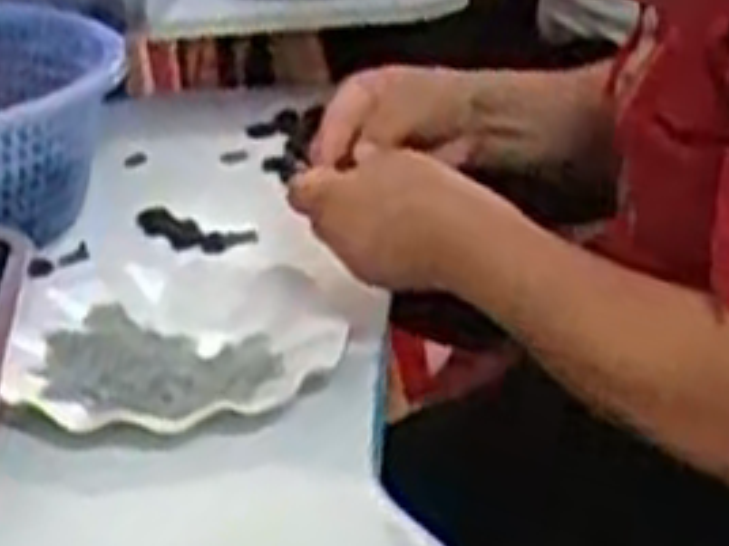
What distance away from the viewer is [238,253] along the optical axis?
111.0 cm

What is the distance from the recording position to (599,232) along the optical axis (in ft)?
3.220

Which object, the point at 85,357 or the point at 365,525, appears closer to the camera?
the point at 365,525

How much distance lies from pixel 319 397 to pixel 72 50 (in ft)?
1.480

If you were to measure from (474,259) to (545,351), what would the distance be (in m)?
0.056

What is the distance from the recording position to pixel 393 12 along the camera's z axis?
1.409 meters

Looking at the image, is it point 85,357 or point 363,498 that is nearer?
point 363,498

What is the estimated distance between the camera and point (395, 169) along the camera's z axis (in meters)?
0.956

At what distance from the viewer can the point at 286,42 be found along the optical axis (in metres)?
1.464

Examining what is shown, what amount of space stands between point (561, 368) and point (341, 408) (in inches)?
4.54

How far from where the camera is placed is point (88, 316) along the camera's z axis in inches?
40.96

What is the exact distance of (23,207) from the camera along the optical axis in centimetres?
115.2

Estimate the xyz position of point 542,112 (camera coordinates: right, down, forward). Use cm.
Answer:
(9.9, -8.9, 105.5)

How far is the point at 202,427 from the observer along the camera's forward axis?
91.5 cm

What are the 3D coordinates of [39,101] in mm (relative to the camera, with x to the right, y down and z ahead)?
(-227, -120, 1330)

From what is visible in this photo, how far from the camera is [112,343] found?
1010 mm

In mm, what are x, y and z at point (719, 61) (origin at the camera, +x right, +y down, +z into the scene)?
(151, -90, 809)

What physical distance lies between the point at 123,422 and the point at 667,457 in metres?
0.268

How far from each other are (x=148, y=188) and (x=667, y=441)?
55.8 cm

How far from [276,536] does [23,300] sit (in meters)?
0.282
